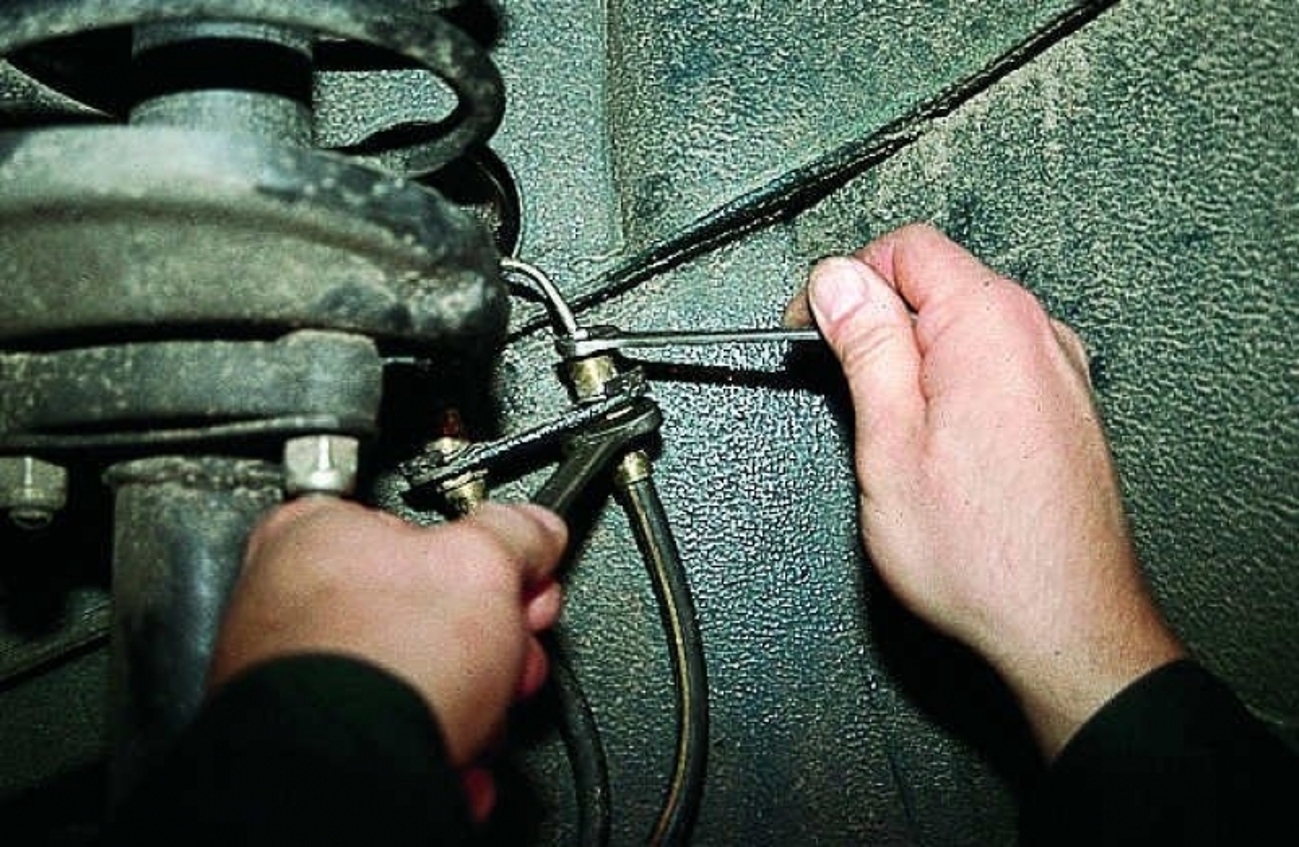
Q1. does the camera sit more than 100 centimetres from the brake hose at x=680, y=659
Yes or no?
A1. no

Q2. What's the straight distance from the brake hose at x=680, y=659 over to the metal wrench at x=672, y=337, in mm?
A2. 104

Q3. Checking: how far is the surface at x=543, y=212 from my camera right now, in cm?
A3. 62.6

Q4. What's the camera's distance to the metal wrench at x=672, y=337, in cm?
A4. 56.7

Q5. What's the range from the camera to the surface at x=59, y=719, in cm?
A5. 64.5

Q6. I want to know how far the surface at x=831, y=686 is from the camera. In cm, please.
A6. 61.6

